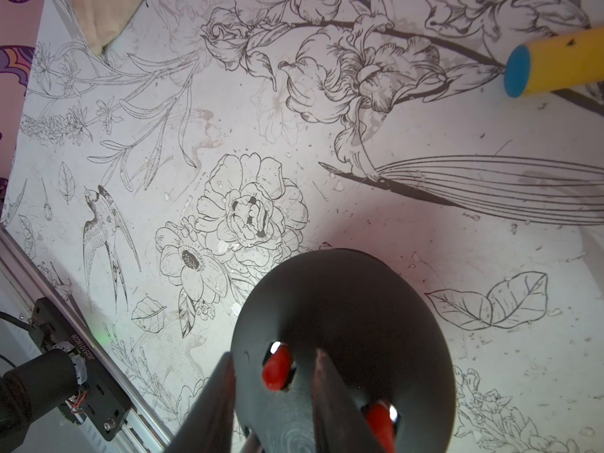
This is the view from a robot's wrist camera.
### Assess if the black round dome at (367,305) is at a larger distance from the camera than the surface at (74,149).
no

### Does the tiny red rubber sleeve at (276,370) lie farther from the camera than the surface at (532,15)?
no

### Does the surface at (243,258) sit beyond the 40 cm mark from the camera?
no

